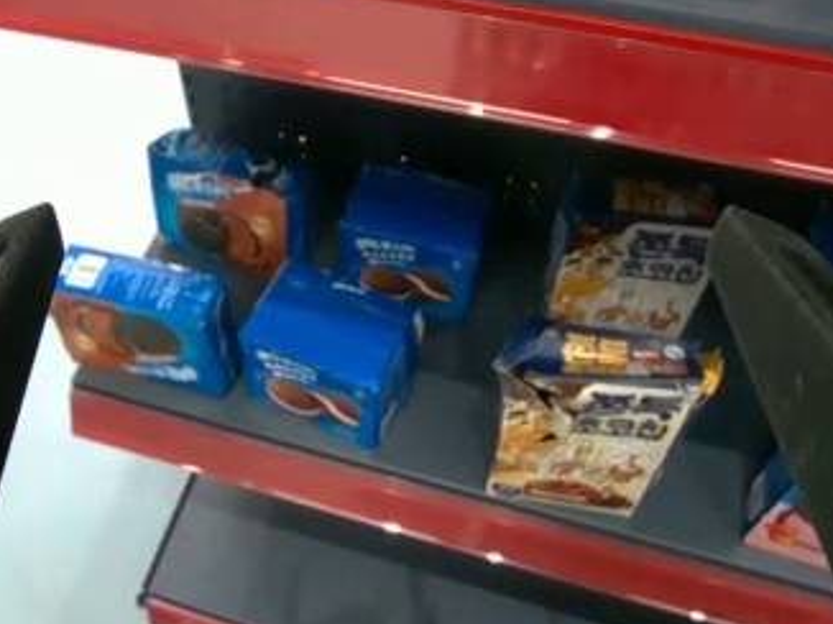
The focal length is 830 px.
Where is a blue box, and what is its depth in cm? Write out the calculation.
Pixel: (417, 216)
Edges: (342, 223), (478, 257)
Span in the image = sqrt((478 - 342)^2 + (257 - 223)^2) = 140 px
Real span: about 10.9 cm
Depth = focal length * real span / span in the image = 830 * 10.9 / 140 = 64.6 cm
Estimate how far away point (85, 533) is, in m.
1.191
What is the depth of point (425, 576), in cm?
97.0
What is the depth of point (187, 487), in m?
1.045
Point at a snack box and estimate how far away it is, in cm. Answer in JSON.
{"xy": [634, 223], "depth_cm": 56.1}
